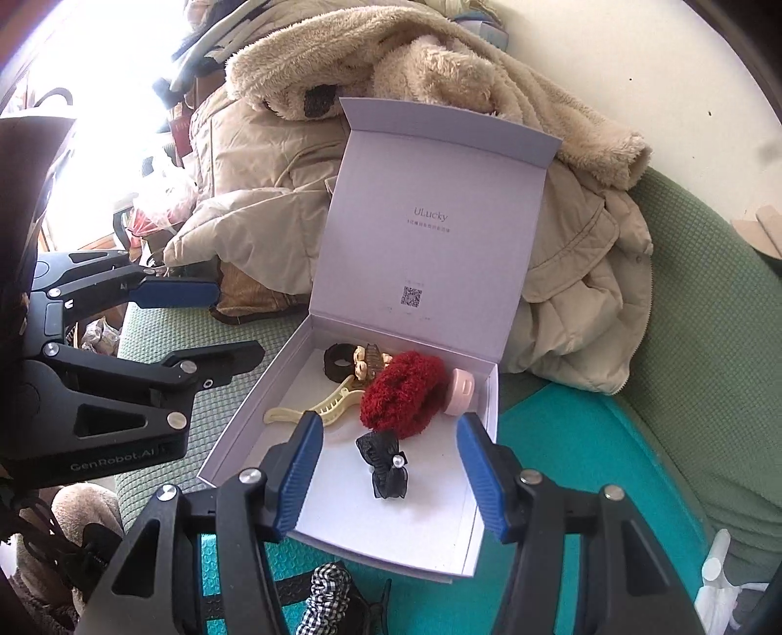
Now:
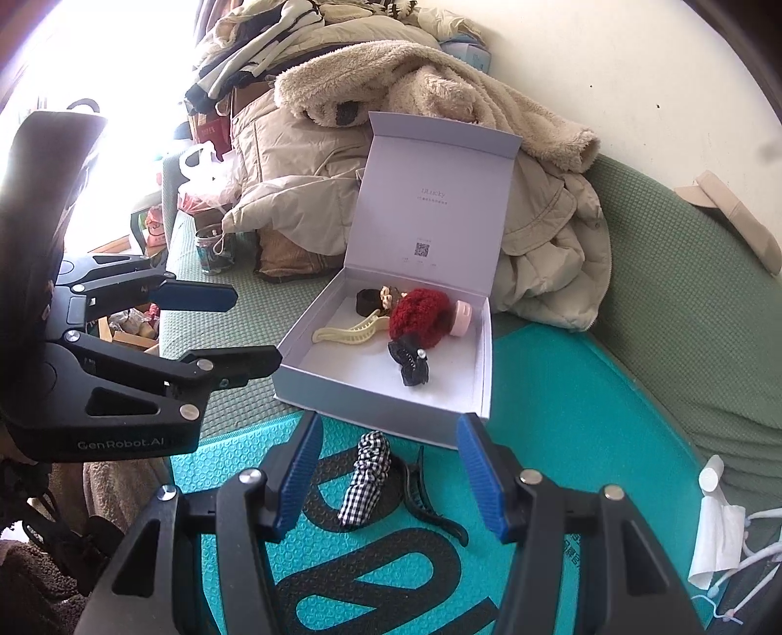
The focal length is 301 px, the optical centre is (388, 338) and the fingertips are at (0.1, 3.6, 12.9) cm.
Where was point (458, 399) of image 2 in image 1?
[445, 514]
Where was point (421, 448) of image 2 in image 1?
[388, 582]
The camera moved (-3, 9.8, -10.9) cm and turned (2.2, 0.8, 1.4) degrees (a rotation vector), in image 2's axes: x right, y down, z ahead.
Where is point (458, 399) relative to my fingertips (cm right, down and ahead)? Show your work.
Match in image 1: (445, 514)
Lens distortion: too large to triangulate
Depth ~ 34.7 cm
Right of the camera ~ 8.4 cm
Down from the camera ~ 7.4 cm
From the fingertips = (right, down, depth) - fingertips = (8.4, 7.4, 34.7) - (0.1, 3.6, 12.9) = (8.3, 3.8, 21.8) cm
Between the fingers? no
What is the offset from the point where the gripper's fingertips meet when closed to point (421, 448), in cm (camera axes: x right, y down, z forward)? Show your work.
Match in image 1: (388, 582)
Lens distortion: too large to triangulate
Depth ~ 28.5 cm
Right of the camera ~ 3.3 cm
Down from the camera ~ 11.0 cm
From the fingertips = (right, down, depth) - fingertips = (3.3, 11.0, 28.5) - (0.1, 3.6, 12.9) = (3.2, 7.4, 15.6) cm
Between the fingers? no
